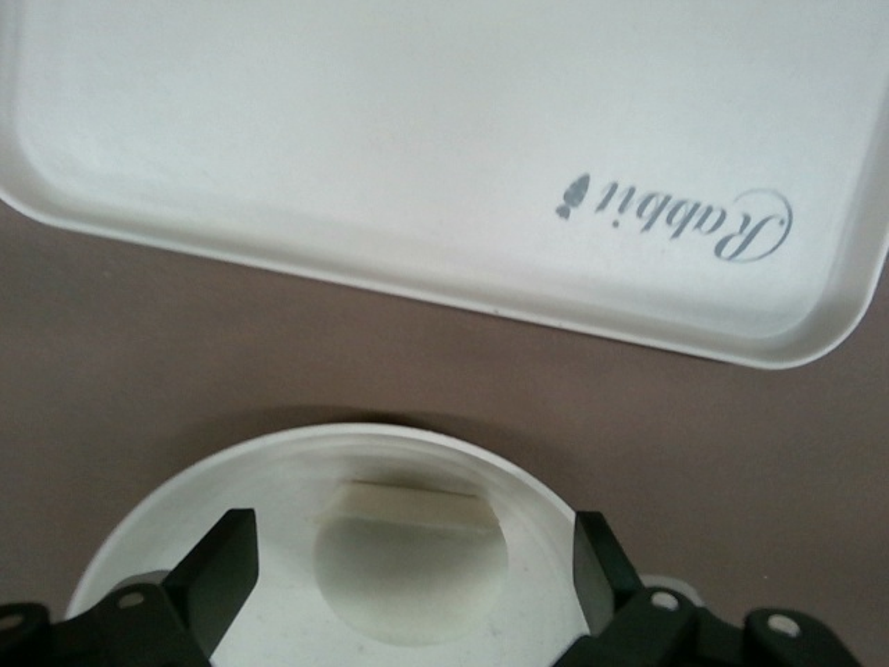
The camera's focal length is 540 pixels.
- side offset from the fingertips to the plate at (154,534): 8.8 centimetres left
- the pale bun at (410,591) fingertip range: 2.5 centimetres
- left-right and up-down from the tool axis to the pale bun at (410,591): 0.2 centimetres left; 2.2 centimetres down
